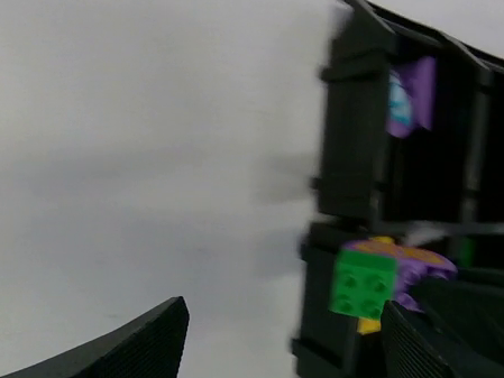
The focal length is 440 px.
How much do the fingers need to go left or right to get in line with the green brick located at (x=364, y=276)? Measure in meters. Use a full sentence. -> The sideways correction needed to align the end effector with the green brick located at (x=364, y=276) is 0.039 meters to the right.
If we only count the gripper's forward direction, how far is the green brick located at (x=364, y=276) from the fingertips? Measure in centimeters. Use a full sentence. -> The approach-axis offset between the TCP and the green brick located at (x=364, y=276) is 5.7 centimeters.
